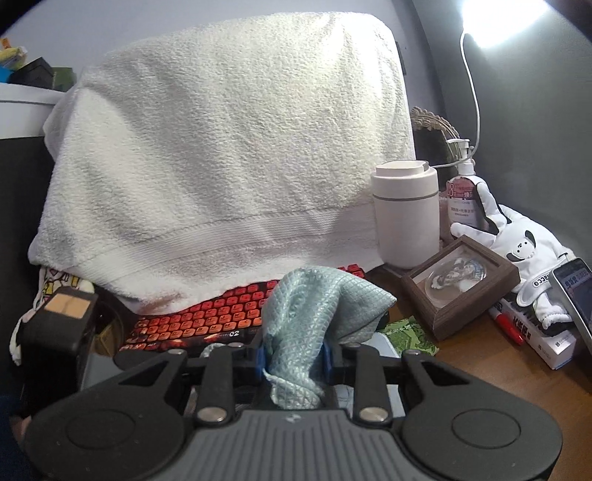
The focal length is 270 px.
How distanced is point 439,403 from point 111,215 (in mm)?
372

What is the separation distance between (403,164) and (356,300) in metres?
0.26

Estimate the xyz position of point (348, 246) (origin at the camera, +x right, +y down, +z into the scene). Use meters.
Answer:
(0.084, -0.035, 0.409)

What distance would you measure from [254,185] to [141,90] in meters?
0.21

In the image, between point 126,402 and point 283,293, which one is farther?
point 283,293

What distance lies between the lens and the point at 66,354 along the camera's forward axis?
0.09 metres

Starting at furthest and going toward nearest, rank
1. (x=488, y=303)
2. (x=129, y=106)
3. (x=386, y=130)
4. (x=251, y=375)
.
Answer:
(x=386, y=130), (x=129, y=106), (x=488, y=303), (x=251, y=375)

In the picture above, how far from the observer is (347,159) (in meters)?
0.35

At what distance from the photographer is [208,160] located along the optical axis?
324mm

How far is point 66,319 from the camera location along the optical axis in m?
0.10

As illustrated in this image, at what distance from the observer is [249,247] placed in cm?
38.5

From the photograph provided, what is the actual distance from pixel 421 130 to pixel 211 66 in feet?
1.16

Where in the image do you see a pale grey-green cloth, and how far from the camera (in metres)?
(315, 311), 0.121 metres

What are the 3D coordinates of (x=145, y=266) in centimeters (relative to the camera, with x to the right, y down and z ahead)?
(-19.7, -0.4, 33.1)

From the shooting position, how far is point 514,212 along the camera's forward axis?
27.7cm

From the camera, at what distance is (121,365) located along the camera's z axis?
161 mm

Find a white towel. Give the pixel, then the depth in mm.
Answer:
(222, 148), 322 mm

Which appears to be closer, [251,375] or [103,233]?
[251,375]

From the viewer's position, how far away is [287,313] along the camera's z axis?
12.4cm
